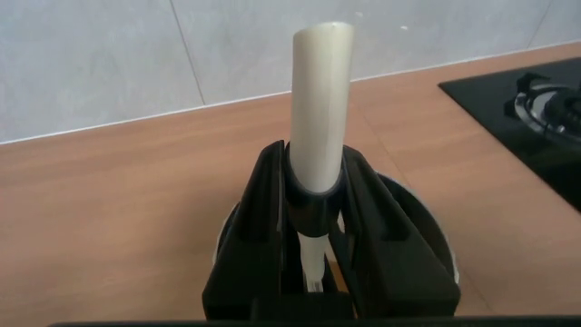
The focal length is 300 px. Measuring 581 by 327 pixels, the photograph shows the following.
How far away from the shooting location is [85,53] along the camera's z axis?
0.55m

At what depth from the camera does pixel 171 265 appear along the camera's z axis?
1.279 ft

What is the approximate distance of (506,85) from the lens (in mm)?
684

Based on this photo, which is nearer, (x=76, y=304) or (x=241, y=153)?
(x=76, y=304)

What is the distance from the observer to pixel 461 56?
2.533 feet

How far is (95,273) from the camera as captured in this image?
15.10 inches

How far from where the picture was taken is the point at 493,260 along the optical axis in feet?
1.27

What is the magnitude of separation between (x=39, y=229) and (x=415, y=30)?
2.682ft

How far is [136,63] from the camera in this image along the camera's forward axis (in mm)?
581

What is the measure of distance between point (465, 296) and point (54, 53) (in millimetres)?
759

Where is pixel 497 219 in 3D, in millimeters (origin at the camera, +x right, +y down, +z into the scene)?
(307, 79, 432)

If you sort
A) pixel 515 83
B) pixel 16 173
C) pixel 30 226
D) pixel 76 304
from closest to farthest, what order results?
pixel 76 304 < pixel 30 226 < pixel 16 173 < pixel 515 83

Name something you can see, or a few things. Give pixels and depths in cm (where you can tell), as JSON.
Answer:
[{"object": "cream-handled utensil", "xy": [320, 109]}, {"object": "black cooktop", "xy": [526, 100], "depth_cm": 62.5}]

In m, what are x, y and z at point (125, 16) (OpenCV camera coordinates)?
(-0.291, -0.265, 0.522)

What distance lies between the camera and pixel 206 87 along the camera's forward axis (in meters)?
0.66

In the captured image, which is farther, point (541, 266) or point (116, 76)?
point (116, 76)

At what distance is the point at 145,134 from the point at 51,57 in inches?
8.25

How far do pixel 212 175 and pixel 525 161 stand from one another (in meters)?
0.54
